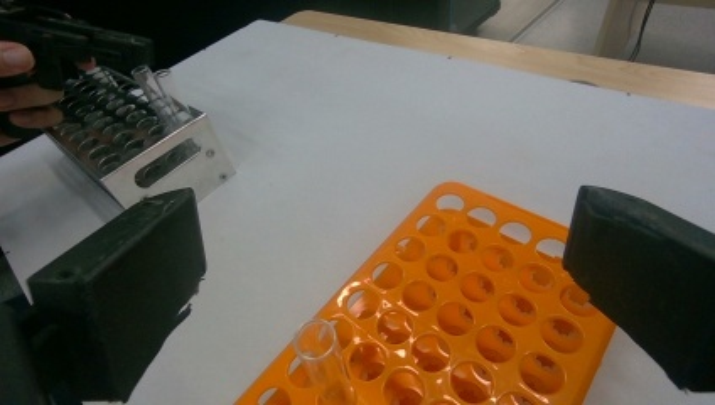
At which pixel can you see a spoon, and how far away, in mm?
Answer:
can't see any spoon
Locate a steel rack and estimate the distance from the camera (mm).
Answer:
x=159, y=166, 317 mm
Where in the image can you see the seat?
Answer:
seat not found
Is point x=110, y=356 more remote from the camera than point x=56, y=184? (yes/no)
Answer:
no
